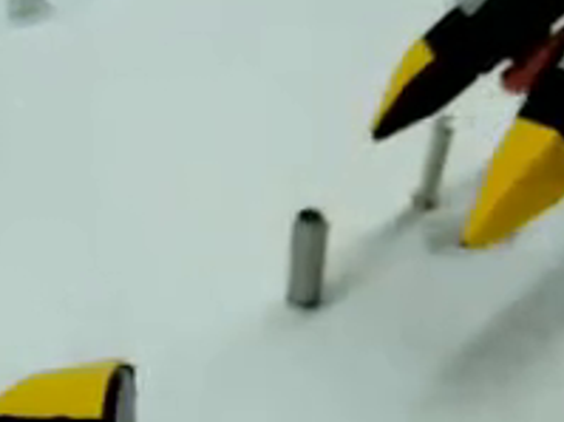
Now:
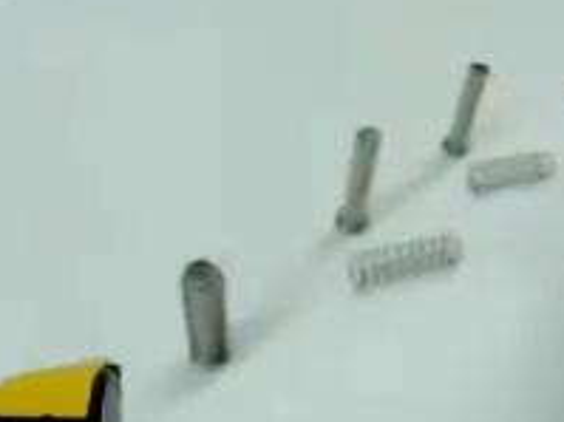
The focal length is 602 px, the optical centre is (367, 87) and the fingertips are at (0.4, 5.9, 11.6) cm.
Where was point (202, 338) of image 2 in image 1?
[300, 282]
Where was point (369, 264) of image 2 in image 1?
[441, 237]
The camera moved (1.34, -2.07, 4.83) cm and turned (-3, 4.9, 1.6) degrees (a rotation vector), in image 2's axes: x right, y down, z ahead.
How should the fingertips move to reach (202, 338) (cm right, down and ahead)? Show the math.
In image 1: (300, 282)
Lens distortion: too large to triangulate
Depth ≈ 20.3 cm
Right of the camera ≈ -6.1 cm
Down from the camera ≈ 9.3 cm
From the fingertips = (right, down, depth) − fingertips = (-6.1, 9.3, 20.3) − (0.4, 5.9, 11.6) = (-6.5, 3.4, 8.7) cm
If I closed now, would that point be between the fingertips? no
